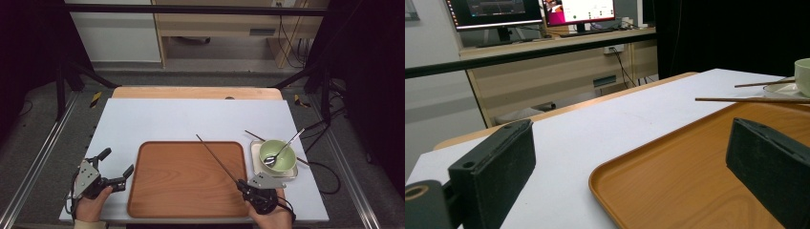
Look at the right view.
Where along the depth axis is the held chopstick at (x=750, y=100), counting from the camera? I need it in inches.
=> Roughly 15.4 inches
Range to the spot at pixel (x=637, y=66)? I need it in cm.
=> Roughly 175.2 centimeters
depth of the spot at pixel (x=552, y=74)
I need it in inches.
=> Roughly 56.6 inches
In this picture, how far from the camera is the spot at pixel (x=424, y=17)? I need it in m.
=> Roughly 1.016 meters
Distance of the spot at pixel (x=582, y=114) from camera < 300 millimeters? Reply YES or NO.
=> NO
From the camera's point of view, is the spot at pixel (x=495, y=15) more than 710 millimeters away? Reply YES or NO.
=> YES
